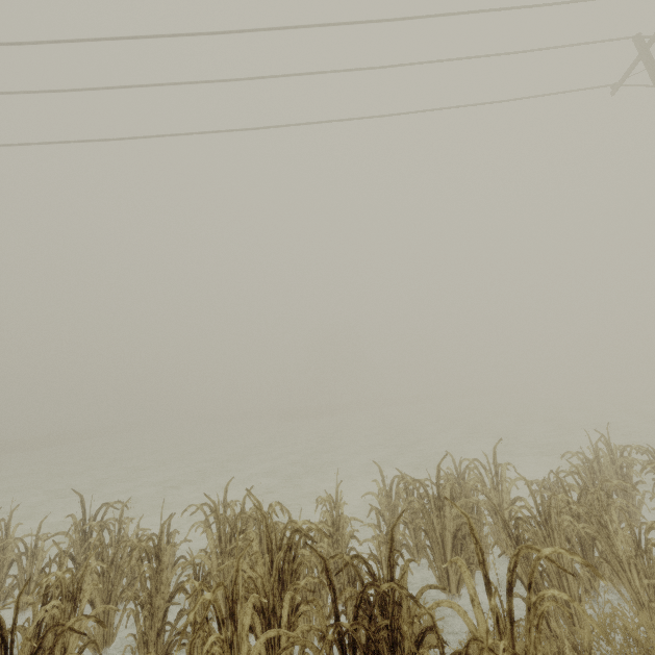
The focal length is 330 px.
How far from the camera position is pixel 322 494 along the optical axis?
11.9 m

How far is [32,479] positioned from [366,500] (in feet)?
81.6

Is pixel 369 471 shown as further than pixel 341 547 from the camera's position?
Yes

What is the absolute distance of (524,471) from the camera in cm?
1196

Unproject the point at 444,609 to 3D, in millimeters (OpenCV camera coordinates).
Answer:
(1725, 4183, 4919)

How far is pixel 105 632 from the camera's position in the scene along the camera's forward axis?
4.51 meters

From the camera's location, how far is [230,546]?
13.6 ft

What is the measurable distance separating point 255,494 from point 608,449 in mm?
11282

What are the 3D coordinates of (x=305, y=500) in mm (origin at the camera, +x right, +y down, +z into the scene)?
(-745, 5907, 11332)

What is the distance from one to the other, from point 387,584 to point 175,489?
1604cm

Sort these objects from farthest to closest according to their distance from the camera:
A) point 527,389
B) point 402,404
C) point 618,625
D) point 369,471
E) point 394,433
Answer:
point 527,389 → point 402,404 → point 394,433 → point 369,471 → point 618,625

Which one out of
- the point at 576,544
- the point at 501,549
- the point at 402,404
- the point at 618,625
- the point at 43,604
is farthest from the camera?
the point at 402,404

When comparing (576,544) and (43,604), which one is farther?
(576,544)

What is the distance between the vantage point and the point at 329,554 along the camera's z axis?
505 centimetres

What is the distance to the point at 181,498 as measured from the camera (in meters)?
13.6

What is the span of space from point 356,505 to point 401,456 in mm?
7850

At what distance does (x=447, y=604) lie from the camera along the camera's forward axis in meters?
2.16

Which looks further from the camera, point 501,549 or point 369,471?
point 369,471
